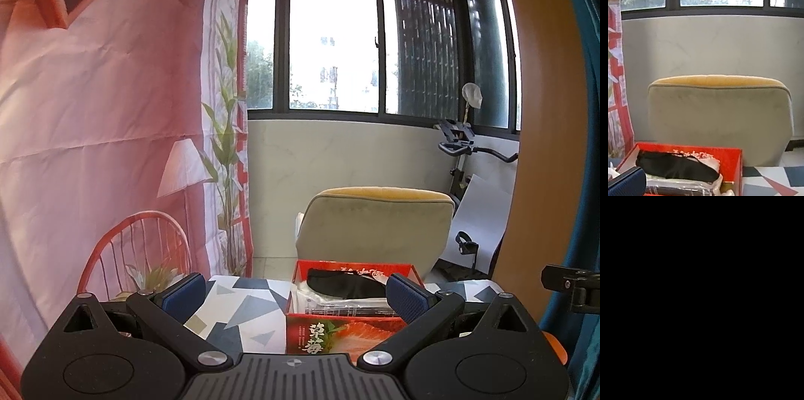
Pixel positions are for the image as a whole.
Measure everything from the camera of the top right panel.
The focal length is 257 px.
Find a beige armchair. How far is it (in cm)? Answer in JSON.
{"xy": [720, 119], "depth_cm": 72.7}
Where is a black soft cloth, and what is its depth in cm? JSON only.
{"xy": [676, 167], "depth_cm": 64.1}
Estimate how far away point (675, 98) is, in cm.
69.8
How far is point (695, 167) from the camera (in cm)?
65.2
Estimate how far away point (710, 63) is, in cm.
191.7
